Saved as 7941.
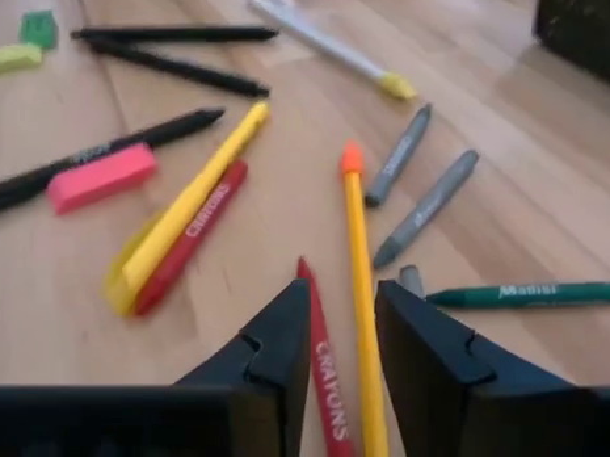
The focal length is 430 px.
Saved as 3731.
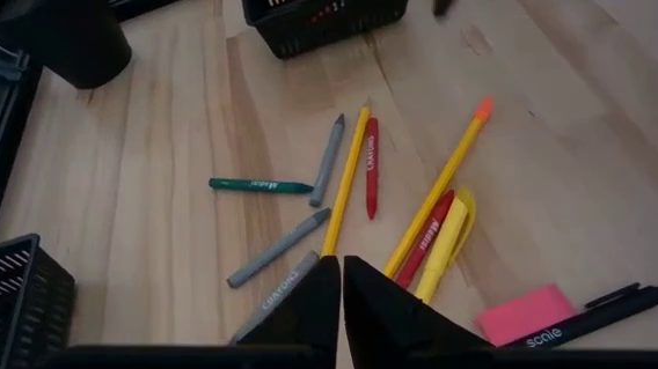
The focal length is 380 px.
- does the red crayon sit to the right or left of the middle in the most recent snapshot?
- right
